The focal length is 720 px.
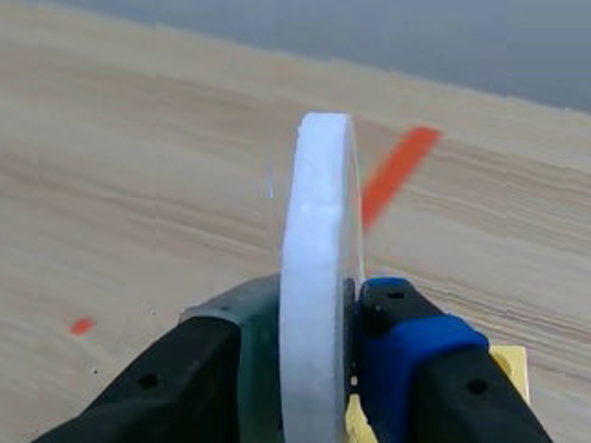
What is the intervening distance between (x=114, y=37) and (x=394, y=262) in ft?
1.14

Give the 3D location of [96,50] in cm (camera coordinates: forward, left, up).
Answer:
(59.0, 15.1, 13.0)

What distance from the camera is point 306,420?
0.09 m

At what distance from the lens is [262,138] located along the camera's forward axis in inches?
18.74

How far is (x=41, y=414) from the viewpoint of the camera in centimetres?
31.6

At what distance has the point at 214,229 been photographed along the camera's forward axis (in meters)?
0.41

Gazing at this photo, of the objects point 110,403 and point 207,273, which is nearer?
point 110,403

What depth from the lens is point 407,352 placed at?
93 millimetres

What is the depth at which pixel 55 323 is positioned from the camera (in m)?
0.36

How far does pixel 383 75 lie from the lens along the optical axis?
530 millimetres

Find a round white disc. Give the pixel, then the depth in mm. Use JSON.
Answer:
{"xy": [321, 398], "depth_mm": 90}

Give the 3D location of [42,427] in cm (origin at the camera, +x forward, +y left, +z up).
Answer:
(31.0, 10.5, -8.7)

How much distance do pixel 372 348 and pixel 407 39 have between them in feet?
2.91

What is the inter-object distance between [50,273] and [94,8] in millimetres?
571

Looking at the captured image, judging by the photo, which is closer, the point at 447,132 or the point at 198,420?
the point at 198,420

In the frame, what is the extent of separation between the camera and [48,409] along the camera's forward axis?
31.7cm

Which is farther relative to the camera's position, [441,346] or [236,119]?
[236,119]

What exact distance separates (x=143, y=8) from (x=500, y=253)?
2.125 ft
